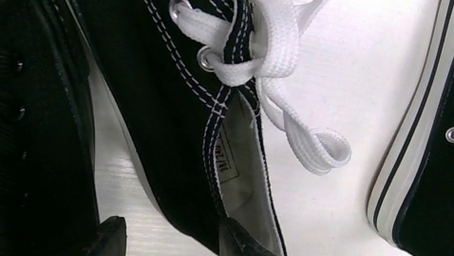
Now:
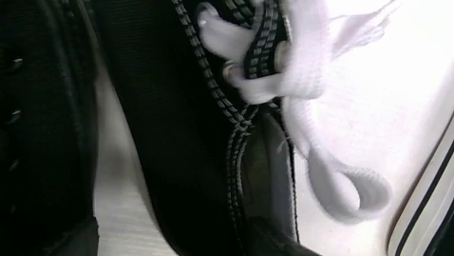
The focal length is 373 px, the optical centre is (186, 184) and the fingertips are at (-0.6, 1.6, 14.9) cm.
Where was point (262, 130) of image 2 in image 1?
[241, 108]
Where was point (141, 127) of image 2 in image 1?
[131, 114]
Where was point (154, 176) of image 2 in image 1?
[147, 157]
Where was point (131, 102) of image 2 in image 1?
[120, 92]
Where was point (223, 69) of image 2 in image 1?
[200, 59]
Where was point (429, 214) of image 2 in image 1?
[402, 175]
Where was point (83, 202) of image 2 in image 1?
[86, 184]
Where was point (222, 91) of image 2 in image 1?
[196, 79]
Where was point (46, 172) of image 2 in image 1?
[51, 160]
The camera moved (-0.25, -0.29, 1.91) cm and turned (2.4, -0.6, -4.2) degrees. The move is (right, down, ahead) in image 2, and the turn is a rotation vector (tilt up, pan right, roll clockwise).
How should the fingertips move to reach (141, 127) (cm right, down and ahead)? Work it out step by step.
In image 1: (131, 114)
Lens distortion: small
Corrected for the turn = (131, 114) rotated by (-2.4, 0.6, 4.2) degrees = (140, 126)
Disparity in x = 140 - 141 = -1 px, too small to triangulate
Estimated depth: about 13.8 cm
Right of the camera = (x - centre x) * depth / focal length = (141 - 186) * 13.8 / 373 = -1.7 cm
Down from the camera = (y - centre y) * depth / focal length = (127 - 184) * 13.8 / 373 = -2.1 cm
Offset = (right, down, depth) - fingertips = (-1.7, -2.1, 13.8) - (-0.6, 1.6, 14.9) = (-1.1, -3.7, -1.1) cm
Between the fingers? no
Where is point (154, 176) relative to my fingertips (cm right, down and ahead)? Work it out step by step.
In image 1: (147, 157)
Lens distortion: small
Corrected for the turn = (147, 157) rotated by (-2.4, 0.6, 4.2) degrees = (153, 170)
Disparity in y = 170 - 176 = -6 px, too small to triangulate
Estimated depth: about 14.9 cm
Right of the camera = (x - centre x) * depth / focal length = (154 - 186) * 14.9 / 373 = -1.3 cm
Down from the camera = (y - centre y) * depth / focal length = (176 - 184) * 14.9 / 373 = -0.3 cm
Offset = (right, down, depth) - fingertips = (-1.3, -0.3, 14.9) - (-0.6, 1.6, 14.9) = (-0.7, -1.9, 0.0) cm
Between the fingers? maybe
